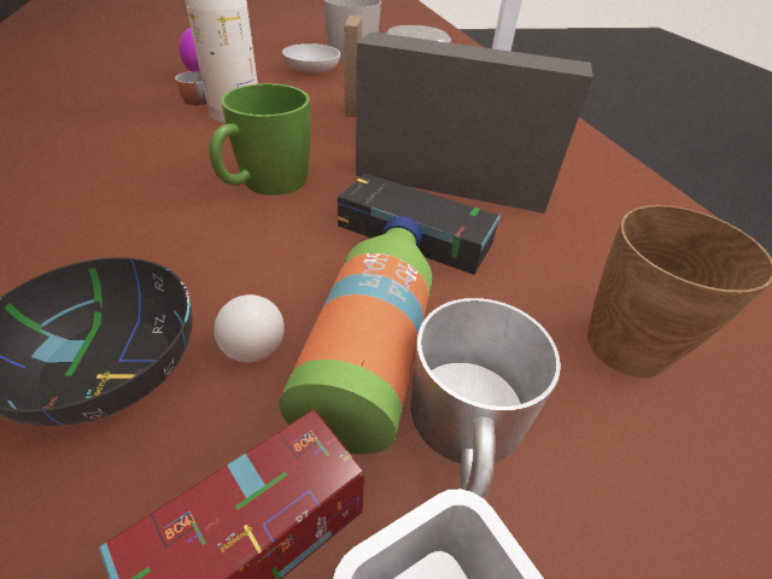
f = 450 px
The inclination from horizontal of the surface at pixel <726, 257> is 85°.
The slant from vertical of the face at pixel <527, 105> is 0°.
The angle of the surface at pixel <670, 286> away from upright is 3°.
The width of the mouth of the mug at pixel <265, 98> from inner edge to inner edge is 72 millimetres.
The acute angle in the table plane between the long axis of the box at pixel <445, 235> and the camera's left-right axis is 27°.
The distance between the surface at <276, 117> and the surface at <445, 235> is 177 millimetres.
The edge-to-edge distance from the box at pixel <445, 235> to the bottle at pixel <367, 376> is 13 millimetres.
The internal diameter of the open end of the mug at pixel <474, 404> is 70 millimetres.
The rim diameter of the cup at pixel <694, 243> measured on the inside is 78 millimetres.
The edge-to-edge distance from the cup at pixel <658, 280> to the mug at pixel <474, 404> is 60 millimetres.
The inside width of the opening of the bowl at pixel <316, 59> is 83 millimetres.
